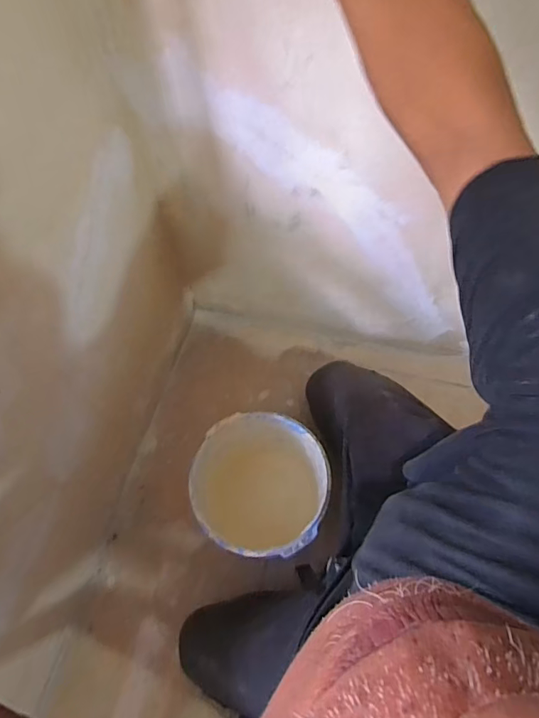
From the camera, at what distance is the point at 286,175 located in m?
0.667

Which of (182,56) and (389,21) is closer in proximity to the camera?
(389,21)

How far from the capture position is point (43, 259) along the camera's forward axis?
1.793 ft

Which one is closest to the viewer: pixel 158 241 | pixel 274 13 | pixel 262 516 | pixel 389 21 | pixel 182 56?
pixel 389 21

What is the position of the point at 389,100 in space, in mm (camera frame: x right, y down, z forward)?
(83, -179, 332)

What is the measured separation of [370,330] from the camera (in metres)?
0.977

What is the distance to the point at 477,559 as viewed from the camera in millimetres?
227

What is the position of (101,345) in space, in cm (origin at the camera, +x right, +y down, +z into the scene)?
(-24.6, -2.0, 70.0)

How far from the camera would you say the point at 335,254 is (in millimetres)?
795

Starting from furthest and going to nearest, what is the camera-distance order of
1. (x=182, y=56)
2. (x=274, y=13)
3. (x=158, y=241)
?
1. (x=158, y=241)
2. (x=182, y=56)
3. (x=274, y=13)

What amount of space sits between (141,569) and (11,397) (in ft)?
1.351

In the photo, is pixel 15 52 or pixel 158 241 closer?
pixel 15 52

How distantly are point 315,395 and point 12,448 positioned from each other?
1.640ft

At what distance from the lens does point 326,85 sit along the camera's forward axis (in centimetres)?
54.3

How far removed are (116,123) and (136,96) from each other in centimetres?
4.3

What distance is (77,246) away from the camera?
59.4cm

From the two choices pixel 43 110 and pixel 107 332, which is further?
pixel 107 332

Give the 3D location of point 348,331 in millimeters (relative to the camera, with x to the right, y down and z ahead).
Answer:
(163, -56, 989)

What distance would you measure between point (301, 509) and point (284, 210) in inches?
21.25

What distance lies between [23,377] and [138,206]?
0.984ft

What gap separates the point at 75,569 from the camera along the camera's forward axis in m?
0.757

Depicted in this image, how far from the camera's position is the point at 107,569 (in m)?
0.831

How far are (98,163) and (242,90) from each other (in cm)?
19.5
